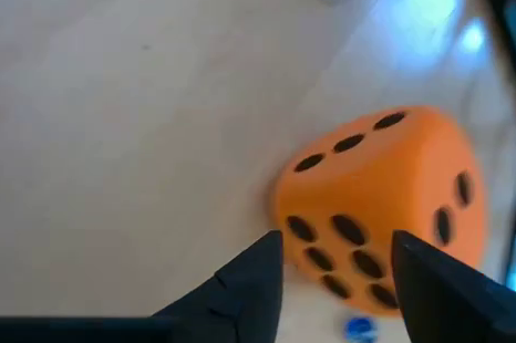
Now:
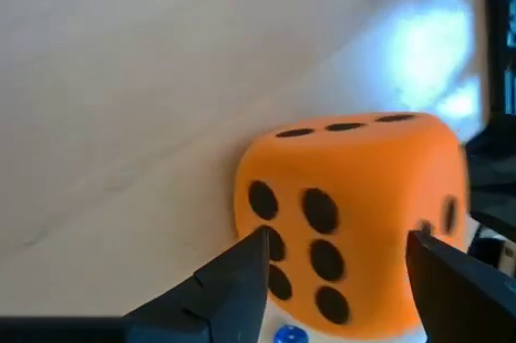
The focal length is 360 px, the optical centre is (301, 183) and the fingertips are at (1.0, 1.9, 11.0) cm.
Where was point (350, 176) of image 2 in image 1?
[362, 191]
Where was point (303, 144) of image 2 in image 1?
[318, 172]
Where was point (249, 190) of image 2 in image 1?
[289, 224]
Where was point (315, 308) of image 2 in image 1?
[370, 302]
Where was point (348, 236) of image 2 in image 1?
[375, 239]
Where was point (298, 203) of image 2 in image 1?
[329, 224]
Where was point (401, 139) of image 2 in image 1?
[397, 145]
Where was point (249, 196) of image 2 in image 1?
[290, 228]
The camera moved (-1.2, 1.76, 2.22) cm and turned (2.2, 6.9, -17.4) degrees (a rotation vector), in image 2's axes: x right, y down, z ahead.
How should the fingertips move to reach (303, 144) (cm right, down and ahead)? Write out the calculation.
In image 1: (318, 172)
Lens distortion: small
With the camera's turn undone = (318, 172) rotated by (-2.2, -6.9, 17.4) degrees = (276, 185)
Shift in y = 185 − 144 = 41 px
Pixels from centre = 185 − 183 = 2 px
Depth = (focal length × move down − pixels from centre × move ahead) ÷ shift = (360 × 1.76 − 2 × 2.22) ÷ 41 = (633.6 − 4.44) ÷ 41 = 629.16 ÷ 41 = 15.3 cm
Right of the camera = (x − centre x) × depth ÷ focal length = (303 − 301) × 15.3 ÷ 360 = 0.1 cm
Down from the camera = (y − centre y) × depth ÷ focal length = (144 − 183) × 15.3 ÷ 360 = -1.7 cm
From the fingertips = (right, down, depth) − fingertips = (0.1, -1.7, 15.3) − (1.0, 1.9, 11.0) = (-0.9, -3.6, 4.3) cm
Between the fingers? no
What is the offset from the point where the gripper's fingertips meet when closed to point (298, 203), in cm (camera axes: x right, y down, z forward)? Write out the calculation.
In image 1: (329, 224)
Lens distortion: small
With the camera's turn undone = (329, 224) rotated by (-2.2, -6.9, 17.4) degrees = (271, 238)
Shift in y = 238 − 203 = 35 px
Pixels from centre = 238 − 183 = 55 px
Depth = (focal length × move down − pixels from centre × move ahead) ÷ shift = (360 × 1.76 − 55 × 2.22) ÷ 35 = (633.6 − 122.1) ÷ 35 = 511.5 ÷ 35 = 14.6 cm
Right of the camera = (x − centre x) × depth ÷ focal length = (298 − 301) × 14.6 ÷ 360 = -0.1 cm
Down from the camera = (y − centre y) × depth ÷ focal length = (203 − 183) × 14.6 ÷ 360 = 0.8 cm
From the fingertips = (right, down, depth) − fingertips = (-0.1, 0.8, 14.6) − (1.0, 1.9, 11.0) = (-1.1, -1.1, 3.6) cm
Between the fingers? no
